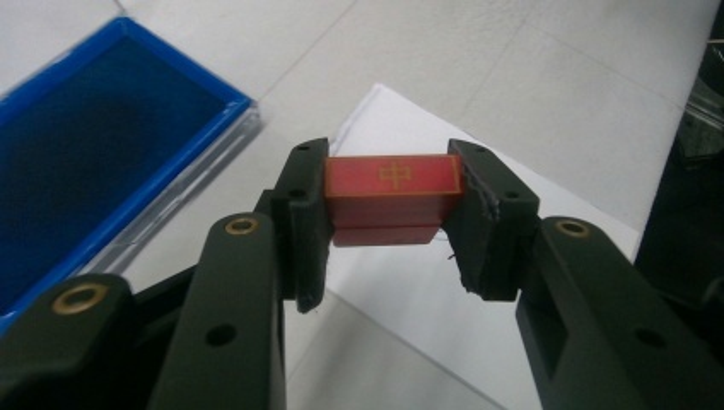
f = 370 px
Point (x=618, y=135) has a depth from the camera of 20.6 cm.
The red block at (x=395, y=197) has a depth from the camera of 9.5 cm.
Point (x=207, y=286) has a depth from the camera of 6.0 cm.
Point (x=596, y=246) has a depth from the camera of 7.1 cm.
